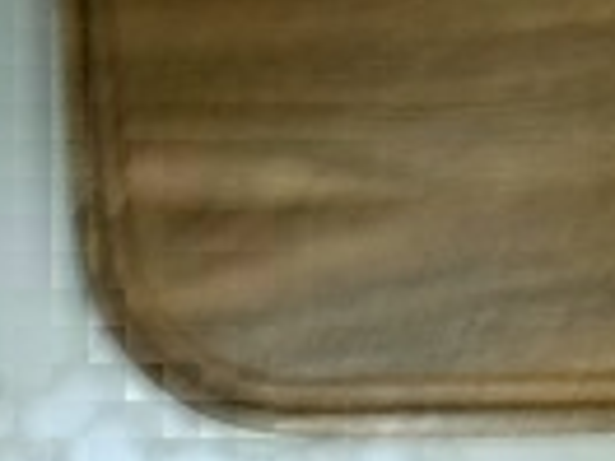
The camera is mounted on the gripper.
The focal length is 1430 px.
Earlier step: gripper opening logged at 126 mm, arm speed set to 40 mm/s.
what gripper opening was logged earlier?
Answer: The gripper opening was logged at 126 mm.
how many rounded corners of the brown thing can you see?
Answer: just one
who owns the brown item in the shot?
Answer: can't tell from the photo
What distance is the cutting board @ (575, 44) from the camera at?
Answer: approx. 383 millimeters
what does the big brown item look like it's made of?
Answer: wood, or a wood-look finish
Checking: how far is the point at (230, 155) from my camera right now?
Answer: approx. 381 millimeters
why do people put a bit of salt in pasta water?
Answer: It seasons the pasta while it cooks.
